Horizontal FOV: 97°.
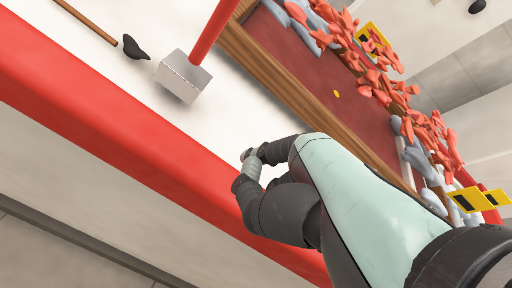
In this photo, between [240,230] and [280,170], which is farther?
[280,170]

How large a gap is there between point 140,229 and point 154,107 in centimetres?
38.6

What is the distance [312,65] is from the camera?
0.713m

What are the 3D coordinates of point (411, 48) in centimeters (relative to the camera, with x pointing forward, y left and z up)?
(161.6, -111.1, 68.2)

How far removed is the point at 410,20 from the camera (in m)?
1.505

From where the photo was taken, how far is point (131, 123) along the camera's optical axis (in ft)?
0.782

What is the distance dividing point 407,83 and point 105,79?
2.490 meters

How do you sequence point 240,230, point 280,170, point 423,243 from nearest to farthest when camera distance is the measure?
point 423,243, point 240,230, point 280,170

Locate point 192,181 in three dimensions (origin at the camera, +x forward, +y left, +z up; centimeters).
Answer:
(25.5, 7.2, -4.2)

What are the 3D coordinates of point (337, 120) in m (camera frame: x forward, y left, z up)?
(0.544, -0.196, 0.057)

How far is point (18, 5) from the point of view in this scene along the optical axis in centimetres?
29.8

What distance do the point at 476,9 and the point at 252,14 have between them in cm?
158.3

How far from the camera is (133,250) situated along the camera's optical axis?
2.628ft

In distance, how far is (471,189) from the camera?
66.3 cm

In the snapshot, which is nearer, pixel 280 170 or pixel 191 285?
pixel 280 170

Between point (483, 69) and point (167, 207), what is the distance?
2606 mm

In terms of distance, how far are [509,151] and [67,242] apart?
7.943 feet

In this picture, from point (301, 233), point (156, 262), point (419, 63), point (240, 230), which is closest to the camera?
point (301, 233)

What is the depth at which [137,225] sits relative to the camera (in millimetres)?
565

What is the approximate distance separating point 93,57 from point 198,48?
15.9 cm

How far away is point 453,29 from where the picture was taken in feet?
4.843

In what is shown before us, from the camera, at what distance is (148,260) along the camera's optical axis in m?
0.856

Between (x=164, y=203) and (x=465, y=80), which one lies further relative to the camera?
(x=465, y=80)
